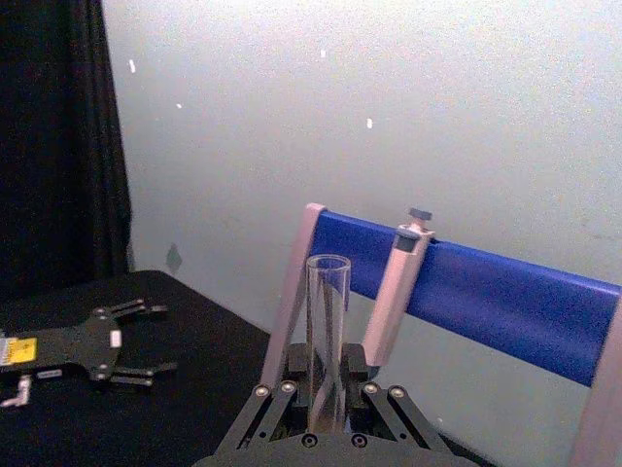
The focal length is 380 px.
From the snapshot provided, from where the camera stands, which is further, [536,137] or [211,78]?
[211,78]

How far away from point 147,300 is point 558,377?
0.688m

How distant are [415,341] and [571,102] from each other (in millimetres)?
304

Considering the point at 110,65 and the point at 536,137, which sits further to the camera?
the point at 110,65

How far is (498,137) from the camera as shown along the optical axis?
37.4 centimetres

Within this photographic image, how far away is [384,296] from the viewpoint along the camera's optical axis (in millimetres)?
314

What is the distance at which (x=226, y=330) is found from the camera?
0.672 m

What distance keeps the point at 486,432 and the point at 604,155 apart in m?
0.320

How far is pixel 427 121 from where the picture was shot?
41.9cm

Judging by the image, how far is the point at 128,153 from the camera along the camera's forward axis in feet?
2.983

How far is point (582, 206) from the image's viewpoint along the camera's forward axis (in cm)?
33.9

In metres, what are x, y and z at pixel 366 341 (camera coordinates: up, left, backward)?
(-0.090, -0.049, -0.322)

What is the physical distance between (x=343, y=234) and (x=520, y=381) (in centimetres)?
24.6

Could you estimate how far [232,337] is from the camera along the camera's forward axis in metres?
0.652

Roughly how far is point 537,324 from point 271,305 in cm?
45.9

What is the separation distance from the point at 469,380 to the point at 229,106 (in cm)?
53.4

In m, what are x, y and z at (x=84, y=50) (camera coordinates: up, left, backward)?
(0.408, 0.499, -0.843)

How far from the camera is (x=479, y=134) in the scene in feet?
1.265

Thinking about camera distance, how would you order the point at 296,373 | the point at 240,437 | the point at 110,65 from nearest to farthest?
1. the point at 240,437
2. the point at 296,373
3. the point at 110,65

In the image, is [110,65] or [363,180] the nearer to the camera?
[363,180]

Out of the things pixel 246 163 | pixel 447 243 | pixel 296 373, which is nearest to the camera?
pixel 296 373

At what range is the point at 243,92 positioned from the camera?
608mm

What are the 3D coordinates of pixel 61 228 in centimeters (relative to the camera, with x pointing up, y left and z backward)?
(1.4, 59.2, -91.0)
